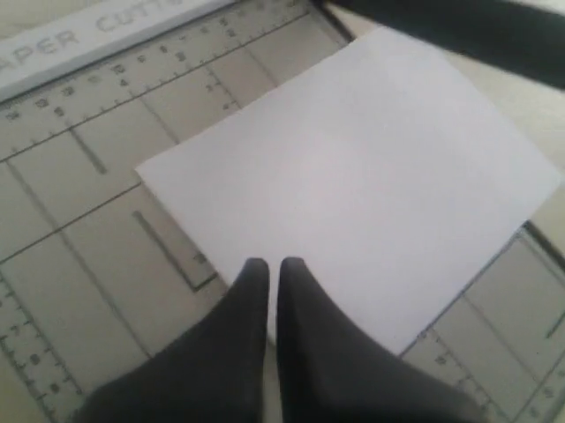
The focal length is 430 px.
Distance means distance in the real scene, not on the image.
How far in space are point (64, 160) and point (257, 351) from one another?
0.11 metres

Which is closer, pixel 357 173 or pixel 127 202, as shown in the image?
pixel 127 202

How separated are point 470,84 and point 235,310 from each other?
173 mm

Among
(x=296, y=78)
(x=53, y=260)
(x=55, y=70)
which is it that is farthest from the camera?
(x=296, y=78)

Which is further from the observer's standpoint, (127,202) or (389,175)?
(389,175)

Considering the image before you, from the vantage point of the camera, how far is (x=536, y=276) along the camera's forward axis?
0.564 feet

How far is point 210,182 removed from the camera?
0.16m

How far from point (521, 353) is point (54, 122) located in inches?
7.27

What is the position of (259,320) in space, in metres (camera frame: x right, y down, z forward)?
(-0.004, 0.025, 0.083)

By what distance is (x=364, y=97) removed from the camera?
190 millimetres

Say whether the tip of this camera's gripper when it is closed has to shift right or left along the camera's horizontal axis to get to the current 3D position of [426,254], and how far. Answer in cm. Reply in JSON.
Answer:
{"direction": "right", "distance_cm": 5.4}

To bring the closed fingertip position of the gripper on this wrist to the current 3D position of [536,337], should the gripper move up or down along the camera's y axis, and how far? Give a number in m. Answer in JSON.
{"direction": "down", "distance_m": 0.022}

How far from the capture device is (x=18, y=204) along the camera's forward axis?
0.460 ft

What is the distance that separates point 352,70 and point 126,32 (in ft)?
0.31

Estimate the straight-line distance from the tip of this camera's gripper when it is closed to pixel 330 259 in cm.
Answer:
4.1

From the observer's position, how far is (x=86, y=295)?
134 millimetres

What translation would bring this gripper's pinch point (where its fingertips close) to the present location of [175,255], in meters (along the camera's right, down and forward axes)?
(-0.037, -0.011, 0.025)

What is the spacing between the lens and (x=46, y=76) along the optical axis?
0.510 ft

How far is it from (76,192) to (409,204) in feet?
0.40

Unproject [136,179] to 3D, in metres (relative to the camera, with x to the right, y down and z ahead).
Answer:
(-0.050, -0.004, 0.152)

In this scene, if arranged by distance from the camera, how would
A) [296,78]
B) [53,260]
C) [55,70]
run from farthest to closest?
[296,78] → [55,70] → [53,260]

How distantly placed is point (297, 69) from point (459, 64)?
0.08m

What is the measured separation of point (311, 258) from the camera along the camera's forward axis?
155 millimetres

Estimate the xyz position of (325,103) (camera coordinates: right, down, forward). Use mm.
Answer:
(19, -37, 184)

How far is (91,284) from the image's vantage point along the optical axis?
0.14 m

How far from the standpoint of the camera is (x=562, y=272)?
0.17 metres
